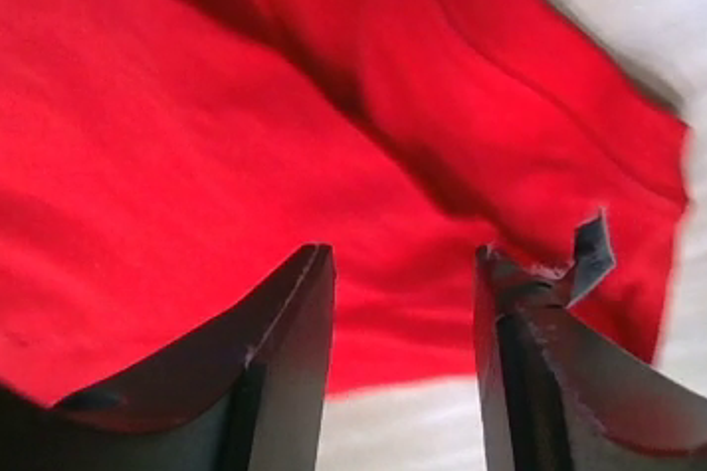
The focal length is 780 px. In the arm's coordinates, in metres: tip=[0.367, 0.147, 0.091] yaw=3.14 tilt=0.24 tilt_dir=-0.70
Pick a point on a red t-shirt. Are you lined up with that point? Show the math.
Red t-shirt: at (74, 56)
Going straight down, the gripper lands at: (457, 54)
Gap right in the picture ≈ -0.112 m
Gap up in the picture ≈ -0.011 m
Picture right, in the arm's axes = (cos(yaw), sin(yaw)) = (cos(3.14), sin(3.14)) = (-1.000, 0.002)
Picture up, in the arm's axes = (-sin(yaw), cos(yaw)) = (-0.002, -1.000)
Move = gap right × picture right + gap up × picture up = -0.112 × (-1.000, 0.002) + (-0.011) × (-0.002, -1.000) = (0.112, 0.011) m
Target = tip + move = (0.367, 0.147) + (0.112, 0.011) = (0.479, 0.158) m
Length of the move = √(0.112² + 0.011²) = 0.113 m
Lined up (within 0.02 m)? 0.113 ≥ 0.02, so no
